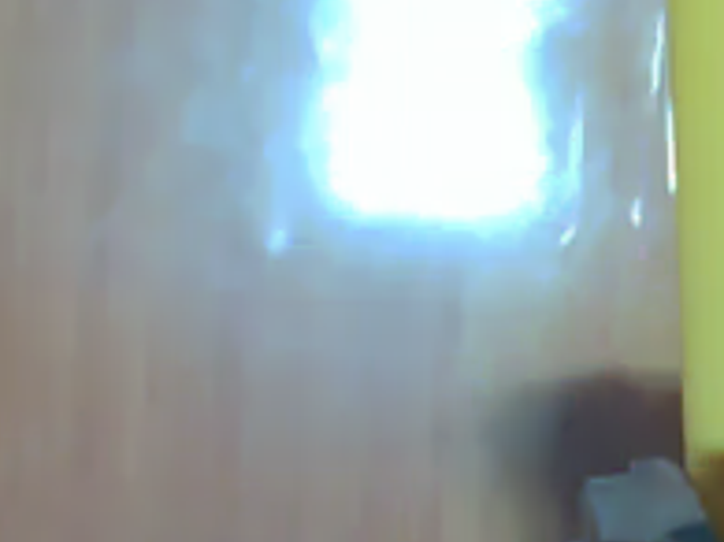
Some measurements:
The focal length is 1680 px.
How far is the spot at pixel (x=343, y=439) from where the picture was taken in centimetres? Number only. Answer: 27.1
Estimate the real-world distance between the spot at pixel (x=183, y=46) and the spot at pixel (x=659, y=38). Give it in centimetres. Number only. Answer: 7.5
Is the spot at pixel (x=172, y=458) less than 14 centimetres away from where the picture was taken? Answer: no
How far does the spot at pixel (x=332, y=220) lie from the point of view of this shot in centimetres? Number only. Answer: 26.7
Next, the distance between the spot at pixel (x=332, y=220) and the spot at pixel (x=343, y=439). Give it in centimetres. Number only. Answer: 3.5
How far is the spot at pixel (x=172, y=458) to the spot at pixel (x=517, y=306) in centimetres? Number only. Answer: 6.2
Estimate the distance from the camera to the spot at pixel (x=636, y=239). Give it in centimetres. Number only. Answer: 25.8
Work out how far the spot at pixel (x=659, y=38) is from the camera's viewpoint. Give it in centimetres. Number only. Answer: 25.3
